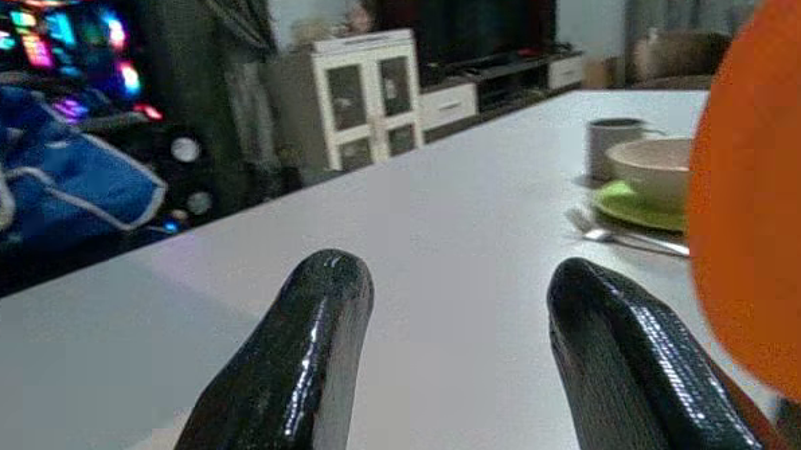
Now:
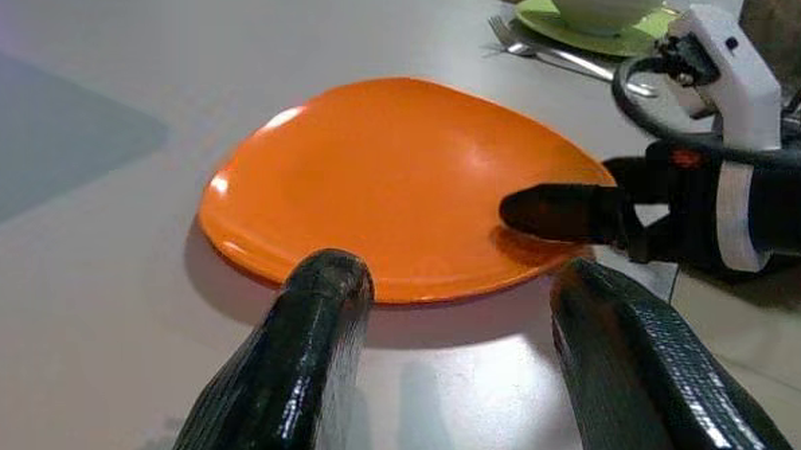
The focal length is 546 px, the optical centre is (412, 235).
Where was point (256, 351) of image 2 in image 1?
on the gripper
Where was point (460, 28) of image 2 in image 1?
[543, 221]
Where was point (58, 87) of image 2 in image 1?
[216, 307]
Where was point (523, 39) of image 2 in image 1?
[603, 224]
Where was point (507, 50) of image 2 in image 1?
[586, 237]
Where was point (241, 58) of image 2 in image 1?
hidden
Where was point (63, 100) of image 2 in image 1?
[218, 317]
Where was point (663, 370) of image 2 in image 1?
on the gripper
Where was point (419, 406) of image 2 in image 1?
out of view
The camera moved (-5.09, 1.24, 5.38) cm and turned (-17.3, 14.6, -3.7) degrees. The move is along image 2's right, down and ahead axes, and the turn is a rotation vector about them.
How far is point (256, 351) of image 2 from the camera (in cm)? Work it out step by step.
Same point in image 1: it moves with the camera, so can't triangulate
Depth ≈ 6.8 cm
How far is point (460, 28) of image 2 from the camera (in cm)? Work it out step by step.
Same point in image 1: (543, 221)
Lens distortion: small
With the camera's turn undone = (543, 221) rotated by (17.3, -14.6, 3.7) degrees = (410, 56)
Disparity in x = 410 - 460 = -50 px
Pixels from centre = 410 - 412 = -2 px
Depth = (focal length * move right - pixels from centre * move ahead) / disparity = (546 * (-5.09) - (-2) * 5.38) / (-50) = (-2779.14 - (-10.76)) / (-50) = -2768.38 / (-50) = 55.4 cm
